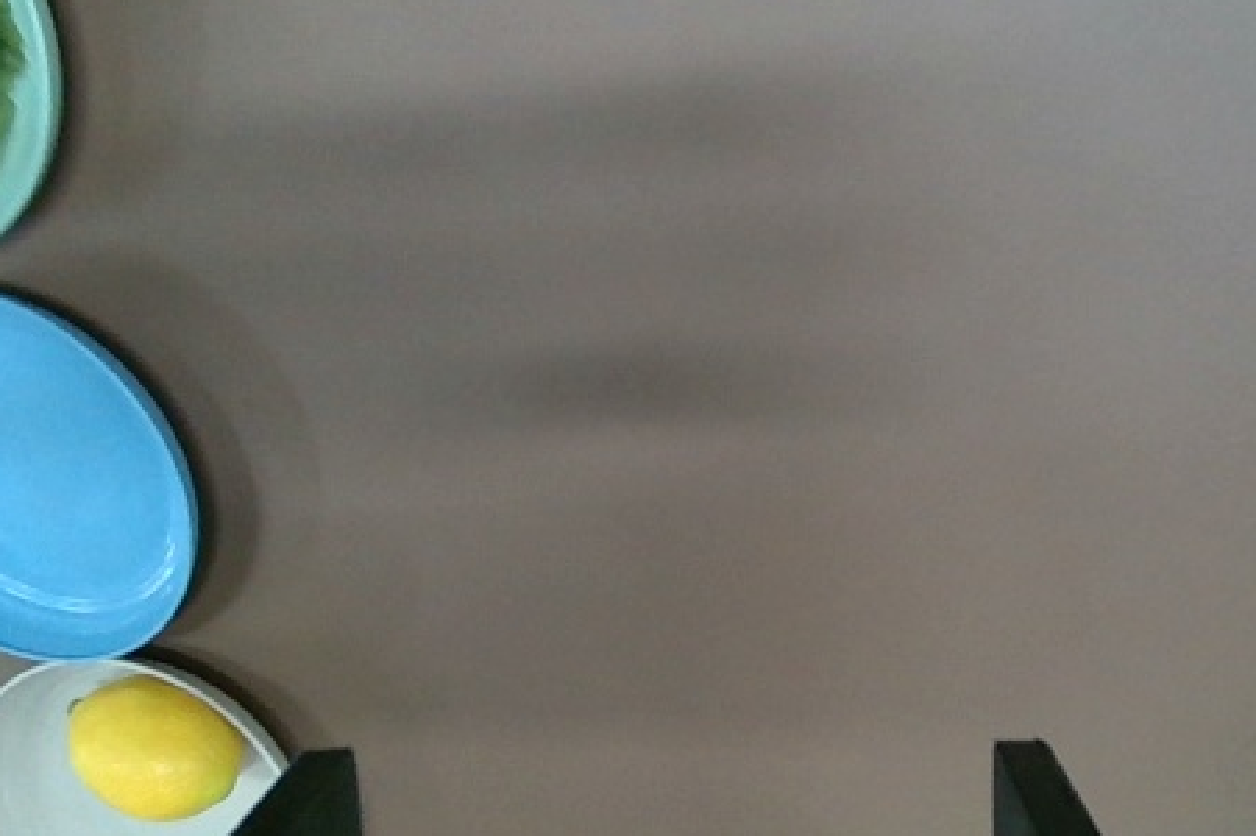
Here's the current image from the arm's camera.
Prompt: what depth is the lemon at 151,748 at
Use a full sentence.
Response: The lemon at 151,748 has a depth from the camera of 51.1 centimetres.

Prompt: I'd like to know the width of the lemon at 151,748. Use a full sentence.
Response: For the lemon at 151,748, the width is 6.1 centimetres.

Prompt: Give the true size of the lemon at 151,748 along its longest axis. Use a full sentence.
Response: Physically, the lemon at 151,748 is about 8.9 centimetres in length.

